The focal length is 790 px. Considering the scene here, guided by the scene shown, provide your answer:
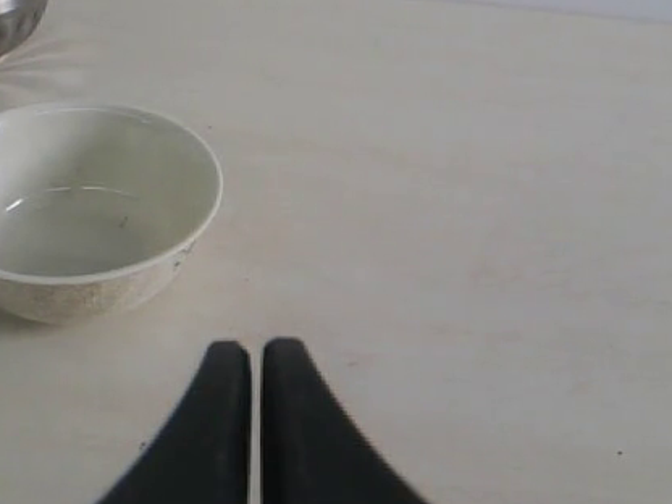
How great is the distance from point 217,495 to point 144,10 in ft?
1.872

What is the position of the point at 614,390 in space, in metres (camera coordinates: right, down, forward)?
(0.120, 0.059, 0.369)

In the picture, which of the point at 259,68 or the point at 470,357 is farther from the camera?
the point at 259,68

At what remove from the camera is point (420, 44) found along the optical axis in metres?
0.612

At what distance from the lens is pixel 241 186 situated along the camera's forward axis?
17.27 inches

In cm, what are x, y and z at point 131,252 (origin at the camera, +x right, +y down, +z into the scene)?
(-9.8, 0.1, 37.6)

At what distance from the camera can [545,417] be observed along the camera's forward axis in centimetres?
35.0

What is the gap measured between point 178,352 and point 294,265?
81 millimetres

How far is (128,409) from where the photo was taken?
317 mm

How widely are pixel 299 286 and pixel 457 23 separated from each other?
13.96 inches

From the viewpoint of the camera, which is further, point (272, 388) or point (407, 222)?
point (407, 222)

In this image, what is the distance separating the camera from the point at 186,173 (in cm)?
36.8

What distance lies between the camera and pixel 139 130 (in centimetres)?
37.9

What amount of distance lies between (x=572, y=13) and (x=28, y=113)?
0.498 meters

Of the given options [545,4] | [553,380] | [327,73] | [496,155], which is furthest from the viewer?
[545,4]

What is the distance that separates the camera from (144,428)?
312 millimetres

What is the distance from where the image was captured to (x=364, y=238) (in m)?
0.421

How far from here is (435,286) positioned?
1.314 ft

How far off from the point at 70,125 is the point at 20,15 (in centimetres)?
12.8

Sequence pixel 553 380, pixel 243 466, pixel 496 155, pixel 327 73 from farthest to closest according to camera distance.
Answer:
pixel 327 73
pixel 496 155
pixel 553 380
pixel 243 466

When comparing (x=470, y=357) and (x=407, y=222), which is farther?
(x=407, y=222)

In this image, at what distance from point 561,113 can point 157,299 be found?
1.070ft

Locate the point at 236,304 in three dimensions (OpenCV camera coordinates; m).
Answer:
(-0.046, 0.024, 0.370)
